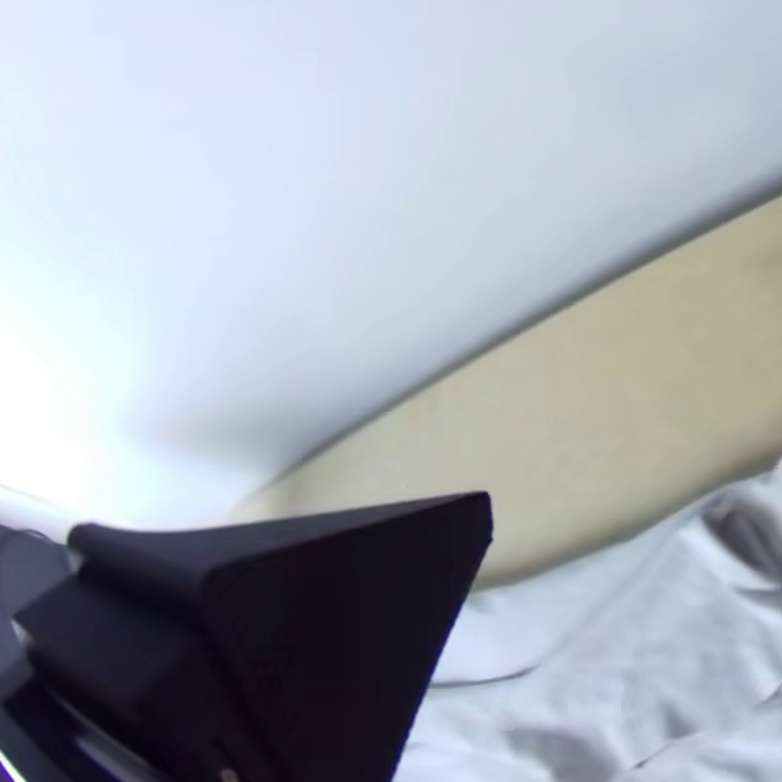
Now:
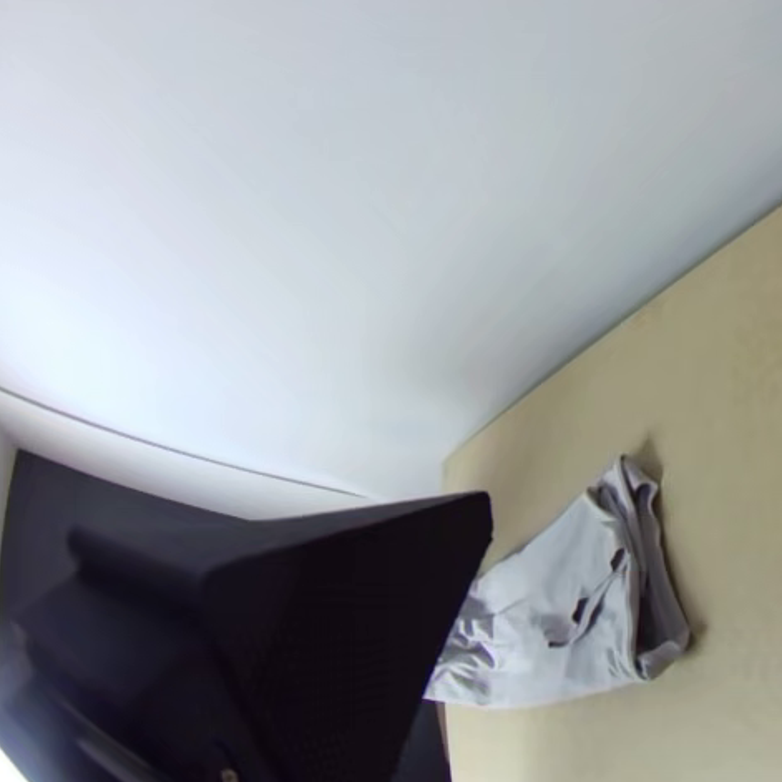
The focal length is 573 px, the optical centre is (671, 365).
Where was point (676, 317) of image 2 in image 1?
[457, 418]
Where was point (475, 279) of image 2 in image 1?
[231, 348]
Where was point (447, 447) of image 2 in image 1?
[235, 501]
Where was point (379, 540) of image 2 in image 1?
on the gripper
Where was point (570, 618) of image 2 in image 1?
hidden
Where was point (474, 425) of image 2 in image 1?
[257, 485]
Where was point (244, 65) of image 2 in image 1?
out of view
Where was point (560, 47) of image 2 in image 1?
[307, 68]
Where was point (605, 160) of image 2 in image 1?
[368, 221]
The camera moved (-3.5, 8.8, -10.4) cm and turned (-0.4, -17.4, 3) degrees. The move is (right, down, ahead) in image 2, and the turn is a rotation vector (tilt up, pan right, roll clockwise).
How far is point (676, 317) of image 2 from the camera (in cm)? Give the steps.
Same point in image 1: (457, 418)
Lens distortion: too large to triangulate
Estimated depth: about 54.7 cm
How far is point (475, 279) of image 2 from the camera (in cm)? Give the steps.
Same point in image 1: (231, 348)
Lens distortion: too large to triangulate
Estimated depth: about 56.6 cm
